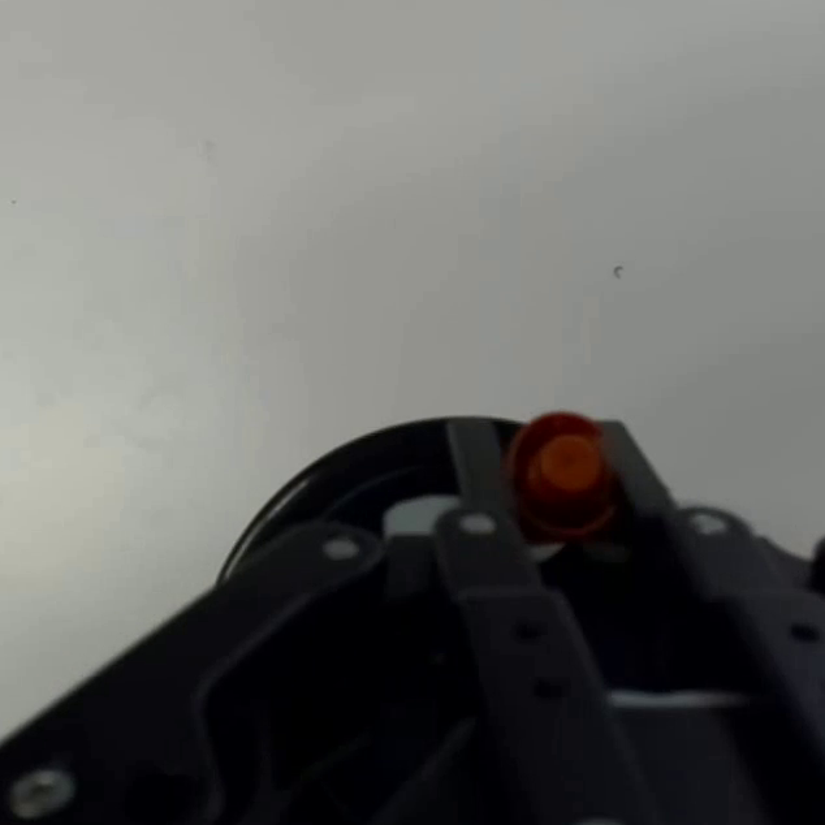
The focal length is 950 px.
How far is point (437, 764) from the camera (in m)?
0.088
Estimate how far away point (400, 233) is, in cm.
30.7
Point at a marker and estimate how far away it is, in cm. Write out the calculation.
Position in the image: (565, 480)
Edges: (515, 489), (610, 467)
Span in pixels = sqrt((610 - 515)^2 + (489 - 467)^2) = 98 px
Physical span: about 1.5 cm
Distance from the camera = focal length * physical span / span in pixels = 950 * 1.5 / 98 = 14.5 cm
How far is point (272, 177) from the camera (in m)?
0.313
